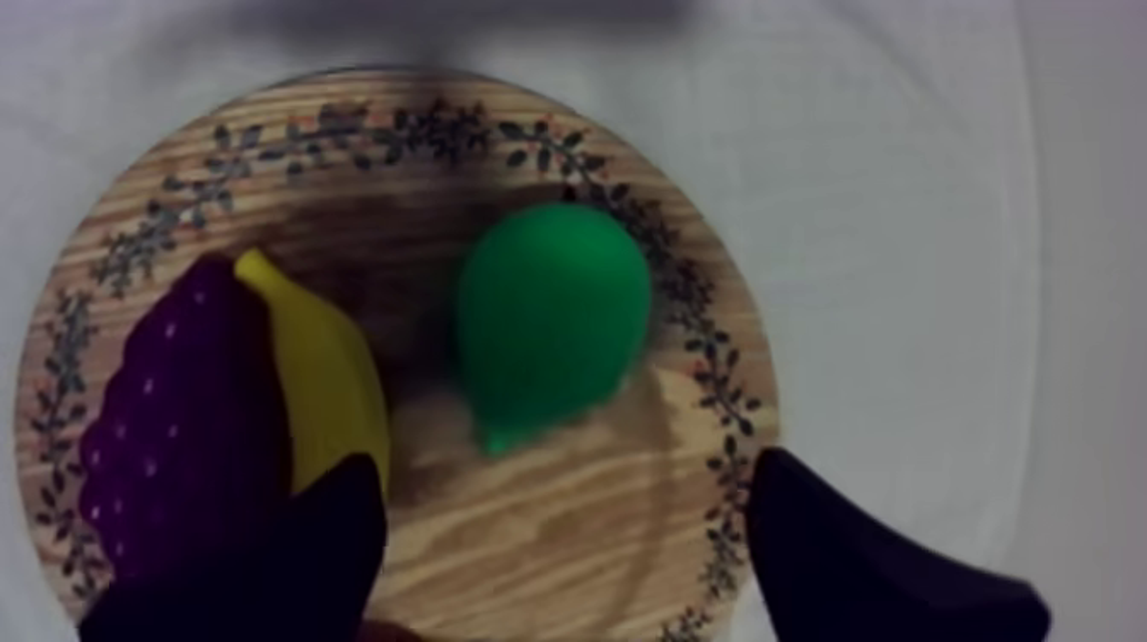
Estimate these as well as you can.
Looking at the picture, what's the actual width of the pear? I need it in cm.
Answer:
approx. 5.9 centimeters
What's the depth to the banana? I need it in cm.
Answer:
approx. 19.0 centimeters
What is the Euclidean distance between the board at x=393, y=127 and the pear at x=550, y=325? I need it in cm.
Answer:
approx. 8.6 centimeters
